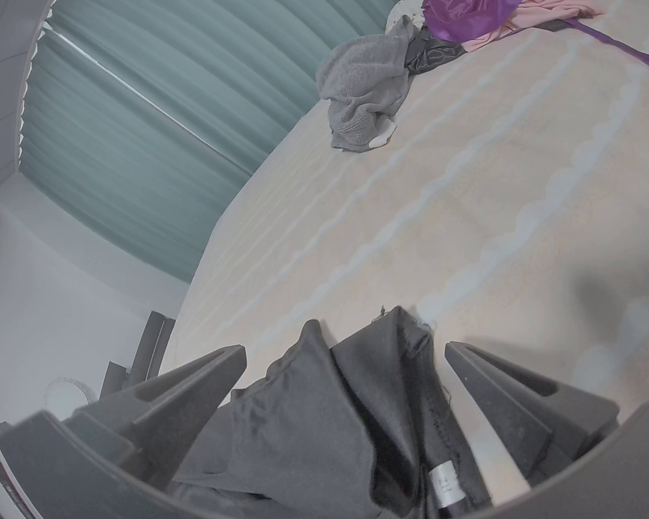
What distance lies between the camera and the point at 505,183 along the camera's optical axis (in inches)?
4.32

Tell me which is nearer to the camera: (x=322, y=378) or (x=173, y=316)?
(x=322, y=378)

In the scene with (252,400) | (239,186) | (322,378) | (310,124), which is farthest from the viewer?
(239,186)

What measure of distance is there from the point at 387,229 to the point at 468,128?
0.12 m

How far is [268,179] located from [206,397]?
75.9 cm

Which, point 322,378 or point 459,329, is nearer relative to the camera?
point 459,329

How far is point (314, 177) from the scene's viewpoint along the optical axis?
0.36 m

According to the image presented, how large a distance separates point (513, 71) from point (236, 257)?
1.998 feet

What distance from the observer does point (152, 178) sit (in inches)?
60.23

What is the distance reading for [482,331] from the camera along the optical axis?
0.305 ft

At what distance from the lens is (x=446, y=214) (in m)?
0.14

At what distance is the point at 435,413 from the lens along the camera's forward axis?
0.09 meters

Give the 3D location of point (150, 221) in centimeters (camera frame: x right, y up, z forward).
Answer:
(-173.4, 34.3, 182.9)

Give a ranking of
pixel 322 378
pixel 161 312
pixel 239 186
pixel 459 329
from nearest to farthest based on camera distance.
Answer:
pixel 459 329, pixel 322 378, pixel 239 186, pixel 161 312

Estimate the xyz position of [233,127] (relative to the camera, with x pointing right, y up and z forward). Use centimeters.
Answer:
(-64.8, 89.9, 130.8)

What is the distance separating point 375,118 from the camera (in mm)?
249

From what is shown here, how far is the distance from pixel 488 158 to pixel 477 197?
3.7 cm

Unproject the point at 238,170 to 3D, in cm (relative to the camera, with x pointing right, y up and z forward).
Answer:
(-68.2, 68.1, 156.0)

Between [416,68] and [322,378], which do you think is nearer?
[322,378]

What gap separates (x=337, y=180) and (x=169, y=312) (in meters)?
2.53

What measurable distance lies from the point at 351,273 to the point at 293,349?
0.08 meters

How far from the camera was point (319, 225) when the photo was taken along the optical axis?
26.7 centimetres

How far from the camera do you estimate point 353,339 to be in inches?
5.38
